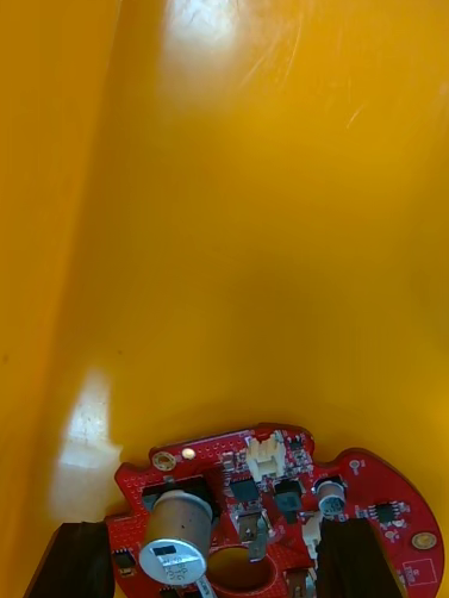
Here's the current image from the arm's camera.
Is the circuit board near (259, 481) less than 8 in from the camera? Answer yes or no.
yes

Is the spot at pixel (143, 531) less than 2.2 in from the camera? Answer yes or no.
no

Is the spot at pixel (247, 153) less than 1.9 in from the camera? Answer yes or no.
no

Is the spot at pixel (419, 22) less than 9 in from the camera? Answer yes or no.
yes

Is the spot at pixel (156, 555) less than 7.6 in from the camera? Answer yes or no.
yes

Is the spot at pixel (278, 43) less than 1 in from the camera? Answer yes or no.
no

